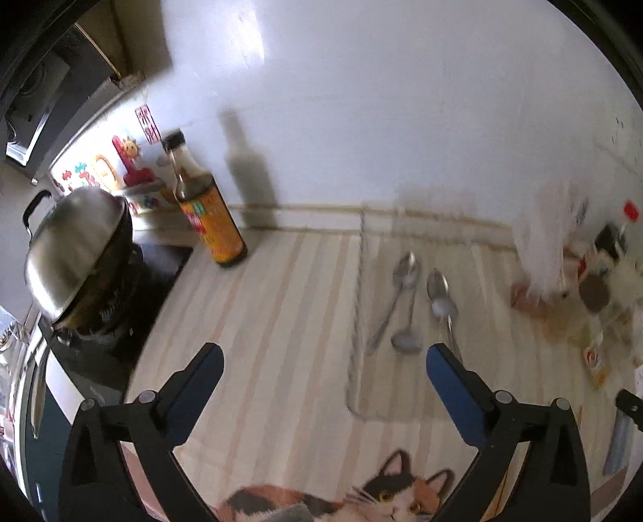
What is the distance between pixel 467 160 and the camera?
0.275m

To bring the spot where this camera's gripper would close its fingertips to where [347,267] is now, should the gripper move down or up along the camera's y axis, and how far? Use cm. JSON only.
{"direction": "up", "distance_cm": 3.9}

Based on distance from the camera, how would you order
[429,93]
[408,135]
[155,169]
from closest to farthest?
1. [429,93]
2. [408,135]
3. [155,169]

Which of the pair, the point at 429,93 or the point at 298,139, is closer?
the point at 429,93

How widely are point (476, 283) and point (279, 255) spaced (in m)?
0.321

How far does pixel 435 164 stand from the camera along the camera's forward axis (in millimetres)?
296

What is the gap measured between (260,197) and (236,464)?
40.9cm

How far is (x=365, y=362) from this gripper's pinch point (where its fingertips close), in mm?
183

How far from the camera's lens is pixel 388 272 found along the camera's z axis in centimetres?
36.1

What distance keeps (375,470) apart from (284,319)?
232mm

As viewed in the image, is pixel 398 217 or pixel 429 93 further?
pixel 398 217

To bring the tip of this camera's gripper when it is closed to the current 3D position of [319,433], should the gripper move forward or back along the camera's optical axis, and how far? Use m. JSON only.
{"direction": "forward", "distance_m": 0.107}

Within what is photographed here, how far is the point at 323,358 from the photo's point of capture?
0.970 feet

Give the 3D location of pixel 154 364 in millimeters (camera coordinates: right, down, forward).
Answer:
(-268, 148, 300)

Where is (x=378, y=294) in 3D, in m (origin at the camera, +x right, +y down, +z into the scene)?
(0.077, 0.034, 0.342)

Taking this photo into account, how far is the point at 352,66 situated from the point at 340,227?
260 millimetres

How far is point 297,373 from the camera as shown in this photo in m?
0.286

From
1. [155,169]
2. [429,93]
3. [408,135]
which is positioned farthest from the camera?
[155,169]

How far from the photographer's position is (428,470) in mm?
194

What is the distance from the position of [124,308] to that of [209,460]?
29.8 cm

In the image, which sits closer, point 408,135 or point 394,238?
point 408,135

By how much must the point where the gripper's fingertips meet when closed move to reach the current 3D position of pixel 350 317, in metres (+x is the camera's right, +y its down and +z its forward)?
(0.035, 0.029, 0.196)

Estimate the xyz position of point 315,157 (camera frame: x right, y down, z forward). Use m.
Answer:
(-0.013, -0.164, 0.329)

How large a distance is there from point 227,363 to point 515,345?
1.341ft

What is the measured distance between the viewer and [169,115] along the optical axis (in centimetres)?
28.2

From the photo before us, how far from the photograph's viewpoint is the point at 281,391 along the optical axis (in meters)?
0.273

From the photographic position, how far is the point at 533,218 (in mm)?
239
